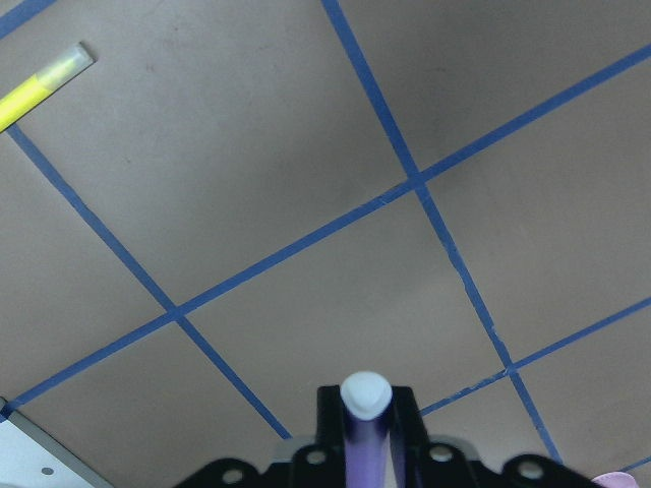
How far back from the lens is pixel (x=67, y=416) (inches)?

about 18.0 in

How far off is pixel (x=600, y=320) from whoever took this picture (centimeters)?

about 47.4 cm

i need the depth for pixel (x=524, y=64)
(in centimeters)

about 35.6 cm

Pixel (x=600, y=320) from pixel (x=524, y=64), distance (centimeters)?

about 27.4 cm

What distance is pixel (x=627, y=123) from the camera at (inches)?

about 15.1 in

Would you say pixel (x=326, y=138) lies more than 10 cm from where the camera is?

yes

